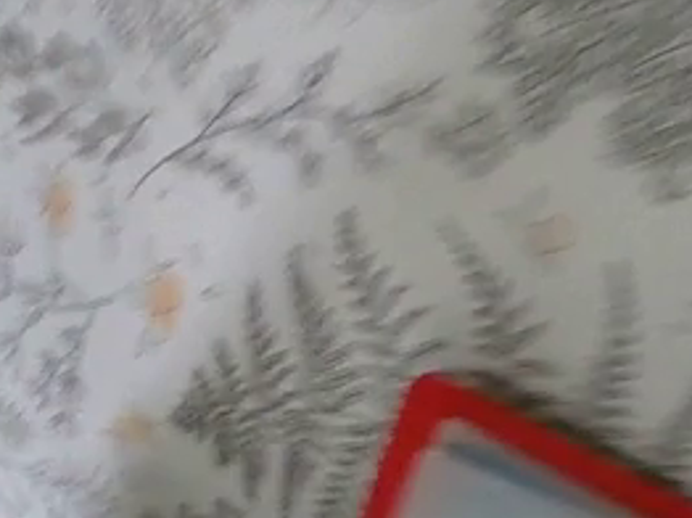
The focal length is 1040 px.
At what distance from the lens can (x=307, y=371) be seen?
0.885ft

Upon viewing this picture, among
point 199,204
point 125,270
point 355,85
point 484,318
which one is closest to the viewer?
point 484,318

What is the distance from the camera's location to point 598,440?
0.221 m

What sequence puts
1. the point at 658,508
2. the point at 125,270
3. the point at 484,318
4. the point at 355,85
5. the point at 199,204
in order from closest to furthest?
the point at 658,508 → the point at 484,318 → the point at 355,85 → the point at 199,204 → the point at 125,270

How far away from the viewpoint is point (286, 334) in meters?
0.274

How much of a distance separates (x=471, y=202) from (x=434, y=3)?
0.047 metres

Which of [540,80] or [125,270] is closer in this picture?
[540,80]

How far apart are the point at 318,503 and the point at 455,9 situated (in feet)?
0.423

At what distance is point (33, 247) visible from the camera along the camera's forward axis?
34.3 cm

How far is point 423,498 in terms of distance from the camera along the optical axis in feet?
0.763

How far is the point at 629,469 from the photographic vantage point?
0.217 m

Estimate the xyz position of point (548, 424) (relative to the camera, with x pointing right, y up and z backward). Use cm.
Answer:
(4.4, -3.6, -22.7)

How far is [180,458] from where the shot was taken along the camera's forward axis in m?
0.301

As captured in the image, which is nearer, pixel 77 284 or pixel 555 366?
pixel 555 366

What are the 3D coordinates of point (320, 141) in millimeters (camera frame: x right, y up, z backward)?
(-7, 30, -265)

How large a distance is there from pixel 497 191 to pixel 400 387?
54mm

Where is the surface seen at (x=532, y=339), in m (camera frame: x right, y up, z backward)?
(0.041, -0.018, -0.230)

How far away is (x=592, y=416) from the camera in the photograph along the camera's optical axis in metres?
0.221

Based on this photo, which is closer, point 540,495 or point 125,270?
point 540,495

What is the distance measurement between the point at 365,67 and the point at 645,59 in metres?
0.071

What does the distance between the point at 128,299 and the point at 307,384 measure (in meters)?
0.075

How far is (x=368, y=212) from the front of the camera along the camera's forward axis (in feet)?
0.841

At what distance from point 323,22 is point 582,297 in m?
0.097
